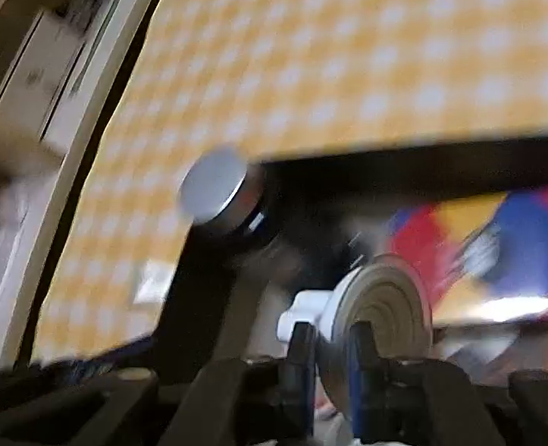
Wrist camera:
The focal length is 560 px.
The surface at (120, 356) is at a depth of 10.6 inches.
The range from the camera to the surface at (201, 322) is 12.1 inches.
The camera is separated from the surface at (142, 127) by 20.3 inches.
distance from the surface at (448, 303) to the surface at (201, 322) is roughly 5.4 inches
